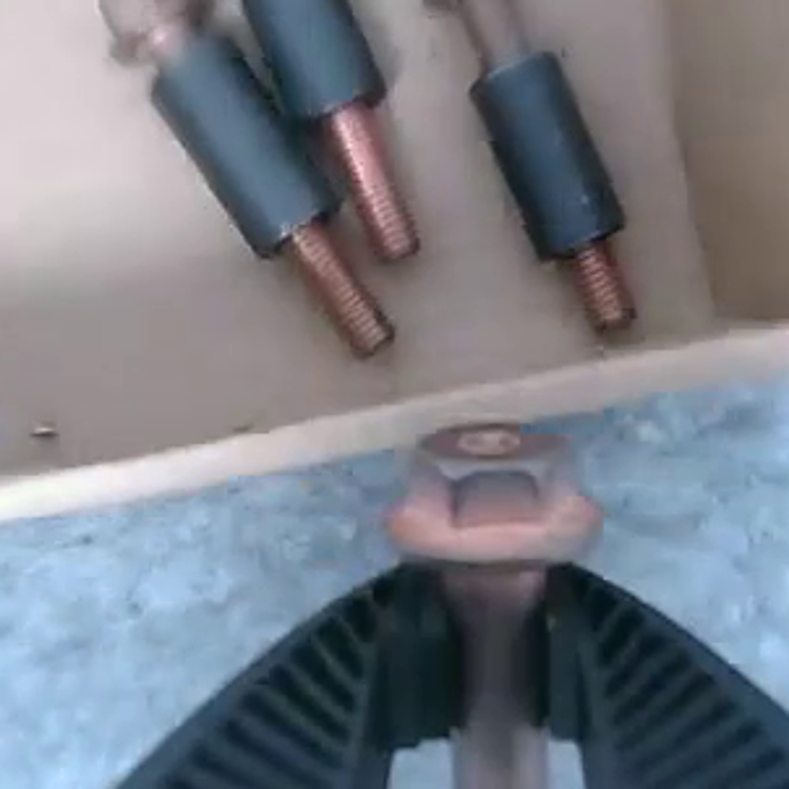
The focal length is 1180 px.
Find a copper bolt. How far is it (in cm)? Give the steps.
Location: (309, 246)
Edge pixels: (298, 228), (377, 348)
Span in the image = sqrt((377 - 298)^2 + (348 - 228)^2) = 144 px
Real span: about 2.5 cm
Distance = focal length * real span / span in the image = 1180 * 2.5 / 144 = 20.5 cm
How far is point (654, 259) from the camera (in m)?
0.228
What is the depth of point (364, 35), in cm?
22.0
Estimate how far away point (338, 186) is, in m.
0.218
